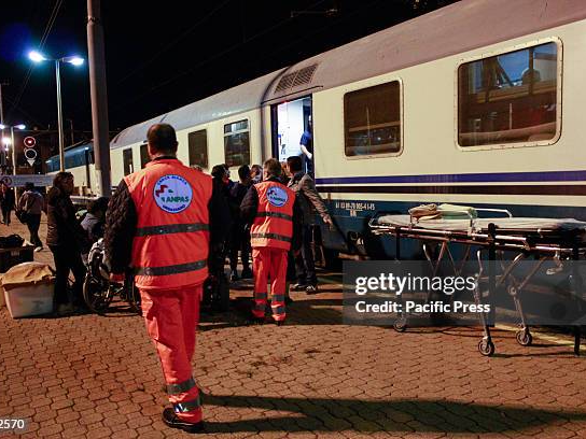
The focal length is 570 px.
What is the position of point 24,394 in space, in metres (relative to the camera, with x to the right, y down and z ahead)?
(-2.05, 1.33, 4.29)

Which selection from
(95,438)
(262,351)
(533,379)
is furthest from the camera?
(262,351)

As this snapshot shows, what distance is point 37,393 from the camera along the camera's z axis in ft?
14.1

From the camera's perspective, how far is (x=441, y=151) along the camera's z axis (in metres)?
6.34

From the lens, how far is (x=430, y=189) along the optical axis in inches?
256

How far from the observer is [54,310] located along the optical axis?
6.69m

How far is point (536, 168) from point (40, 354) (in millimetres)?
4949

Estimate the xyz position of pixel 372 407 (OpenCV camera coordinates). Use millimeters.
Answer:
(541, 1285, 3889)

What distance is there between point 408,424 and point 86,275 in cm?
441

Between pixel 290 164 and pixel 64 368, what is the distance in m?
3.83

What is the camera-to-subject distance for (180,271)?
11.8 feet

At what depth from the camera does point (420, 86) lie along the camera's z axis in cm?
651

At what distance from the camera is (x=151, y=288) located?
11.7 ft

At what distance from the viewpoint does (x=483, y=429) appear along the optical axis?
11.5 feet

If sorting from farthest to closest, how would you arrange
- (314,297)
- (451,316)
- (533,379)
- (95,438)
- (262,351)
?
(314,297) > (451,316) > (262,351) > (533,379) > (95,438)

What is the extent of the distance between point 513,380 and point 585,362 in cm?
80

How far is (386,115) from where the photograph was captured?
23.3ft

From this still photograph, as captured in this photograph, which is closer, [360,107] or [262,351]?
[262,351]

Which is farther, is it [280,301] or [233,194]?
[233,194]

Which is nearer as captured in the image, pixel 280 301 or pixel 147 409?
pixel 147 409

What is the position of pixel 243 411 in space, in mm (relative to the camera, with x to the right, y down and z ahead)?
(-336, 1316, 3880)

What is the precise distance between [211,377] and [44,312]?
3.08 m

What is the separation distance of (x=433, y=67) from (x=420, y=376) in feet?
11.6
